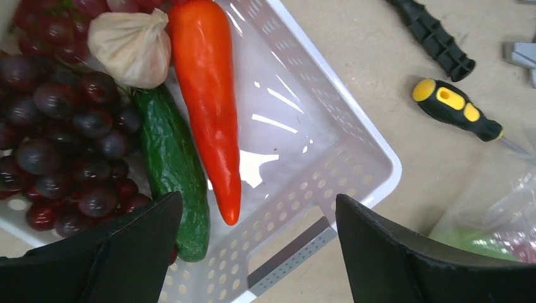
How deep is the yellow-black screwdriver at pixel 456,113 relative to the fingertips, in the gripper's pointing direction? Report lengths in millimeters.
About 102 millimeters
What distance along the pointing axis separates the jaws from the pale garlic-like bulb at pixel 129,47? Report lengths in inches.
About 2.8 inches
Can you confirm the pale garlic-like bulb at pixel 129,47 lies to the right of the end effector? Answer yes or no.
No
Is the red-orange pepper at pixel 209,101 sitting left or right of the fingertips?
Left
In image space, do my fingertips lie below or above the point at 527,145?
Below
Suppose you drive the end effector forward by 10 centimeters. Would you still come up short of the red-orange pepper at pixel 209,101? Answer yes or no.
No
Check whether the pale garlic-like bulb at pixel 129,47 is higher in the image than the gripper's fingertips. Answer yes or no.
Yes
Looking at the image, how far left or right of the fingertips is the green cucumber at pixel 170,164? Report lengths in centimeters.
7.1 centimeters left
